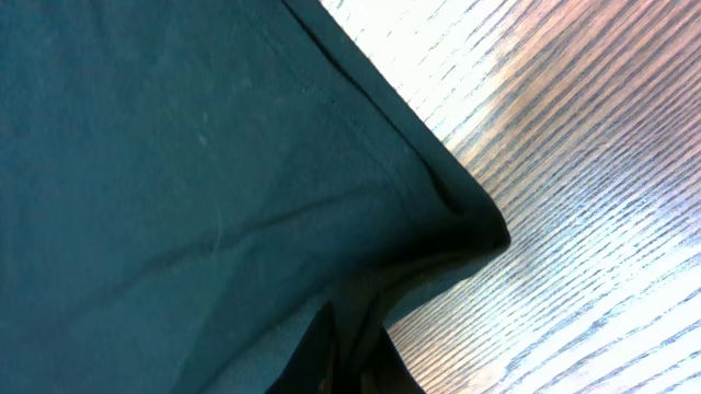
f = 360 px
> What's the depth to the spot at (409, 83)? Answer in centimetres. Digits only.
15.2
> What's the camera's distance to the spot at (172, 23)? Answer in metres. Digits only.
0.175
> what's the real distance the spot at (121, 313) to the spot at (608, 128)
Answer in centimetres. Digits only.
30.8
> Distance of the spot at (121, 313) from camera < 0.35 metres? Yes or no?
yes
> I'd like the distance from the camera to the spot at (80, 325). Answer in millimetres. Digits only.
273
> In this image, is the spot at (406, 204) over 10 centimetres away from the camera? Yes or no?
yes
